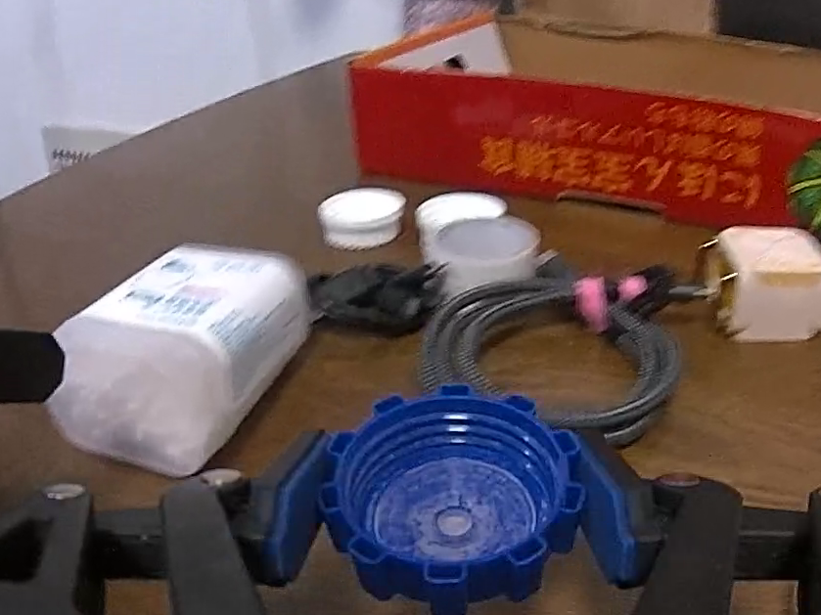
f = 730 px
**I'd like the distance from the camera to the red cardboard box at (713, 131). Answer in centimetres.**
34.9 centimetres.

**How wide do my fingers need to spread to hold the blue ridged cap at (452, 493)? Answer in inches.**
1.8 inches.

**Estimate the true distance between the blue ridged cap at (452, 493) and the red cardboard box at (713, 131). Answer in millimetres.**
276 millimetres.

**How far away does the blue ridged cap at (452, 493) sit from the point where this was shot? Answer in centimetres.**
13.5 centimetres.

